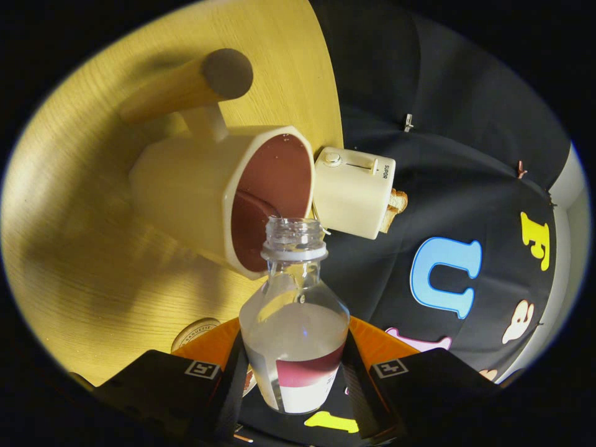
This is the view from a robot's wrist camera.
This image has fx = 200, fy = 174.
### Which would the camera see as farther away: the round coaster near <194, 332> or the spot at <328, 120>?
The spot at <328, 120>

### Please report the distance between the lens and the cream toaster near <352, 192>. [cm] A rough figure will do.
35 cm

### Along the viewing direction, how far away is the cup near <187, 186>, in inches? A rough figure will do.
3 in

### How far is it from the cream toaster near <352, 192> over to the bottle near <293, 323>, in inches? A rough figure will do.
12 in

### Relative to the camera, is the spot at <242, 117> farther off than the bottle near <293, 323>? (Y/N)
Y

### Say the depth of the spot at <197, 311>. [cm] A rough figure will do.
19 cm

